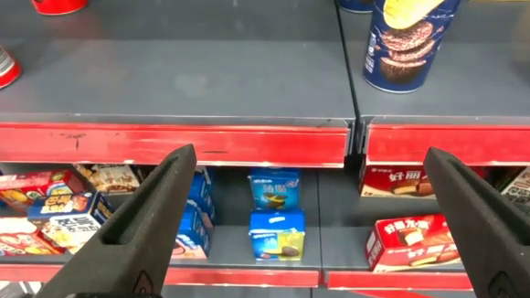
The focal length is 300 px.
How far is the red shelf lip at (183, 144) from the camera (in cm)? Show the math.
Real size ~ 33.1 cm
Opposite edges: (12, 141), (345, 147)
Size in pixels = sqrt((345 - 12)**2 + (147 - 141)**2) = 333 px
Depth = focal length * real size / size in pixels = 300 * 33.1 / 333 = 29.8 cm
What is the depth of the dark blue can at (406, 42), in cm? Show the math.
Real size ~ 6.8 cm
Opposite edges: (369, 37), (438, 48)
Size in pixels = sqrt((438 - 369)**2 + (48 - 37)**2) = 70 px
Depth = focal length * real size / size in pixels = 300 * 6.8 / 70 = 29.1 cm
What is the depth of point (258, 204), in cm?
60.8
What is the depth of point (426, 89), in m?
0.332
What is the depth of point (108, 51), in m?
0.356
